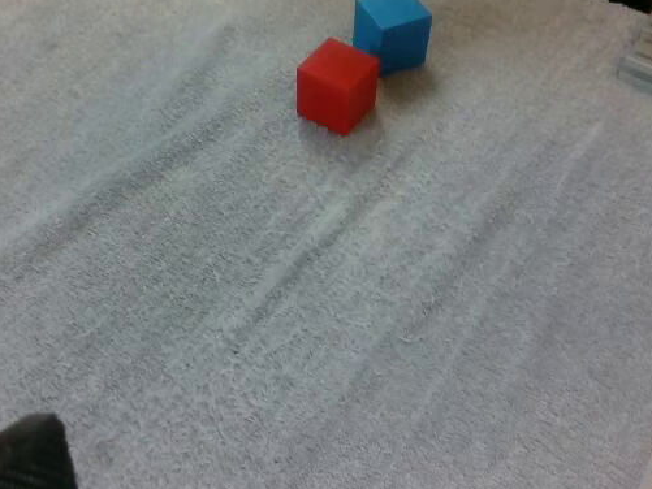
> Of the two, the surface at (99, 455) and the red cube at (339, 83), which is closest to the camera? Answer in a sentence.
The nearer one is the surface at (99, 455).
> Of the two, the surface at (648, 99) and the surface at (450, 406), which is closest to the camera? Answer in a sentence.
The nearer one is the surface at (450, 406).
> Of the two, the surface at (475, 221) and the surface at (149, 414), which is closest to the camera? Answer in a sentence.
The nearer one is the surface at (149, 414).
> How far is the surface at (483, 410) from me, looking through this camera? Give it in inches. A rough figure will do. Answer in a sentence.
The camera is 16 inches from the surface at (483, 410).
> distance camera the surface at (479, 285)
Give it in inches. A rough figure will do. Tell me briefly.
Roughly 18 inches from the viewpoint.
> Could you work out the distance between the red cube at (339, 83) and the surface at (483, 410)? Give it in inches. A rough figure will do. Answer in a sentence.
It comes to 9 inches.
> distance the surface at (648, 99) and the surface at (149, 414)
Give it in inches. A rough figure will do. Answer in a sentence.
I get 16 inches.
